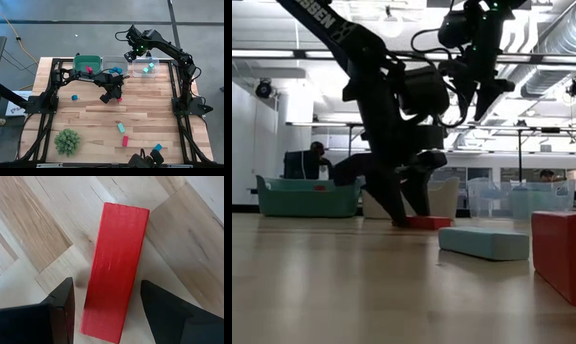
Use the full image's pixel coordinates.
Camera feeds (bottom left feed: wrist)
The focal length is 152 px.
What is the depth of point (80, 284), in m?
0.106
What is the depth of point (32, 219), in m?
0.107
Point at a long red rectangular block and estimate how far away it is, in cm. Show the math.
Pixel: (115, 267)
Endpoints: (91, 268), (135, 277)
Size in the image = √((135 − 91)² + (277 − 268)²) = 45 px
Physical size ≈ 2.6 cm
Depth = focal length × physical size ÷ size in the image = 152 × 2.6 ÷ 45 = 8.8 cm
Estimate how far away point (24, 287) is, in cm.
11.4
